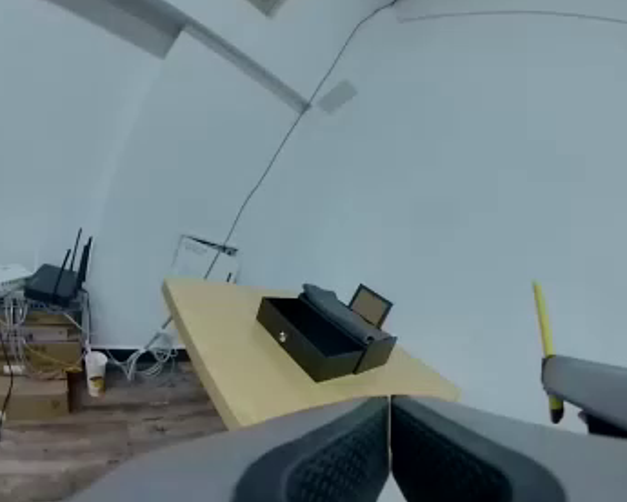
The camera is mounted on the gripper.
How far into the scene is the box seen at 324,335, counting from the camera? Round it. 25 in.
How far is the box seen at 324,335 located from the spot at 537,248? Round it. 24 in.
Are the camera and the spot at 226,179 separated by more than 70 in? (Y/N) N.
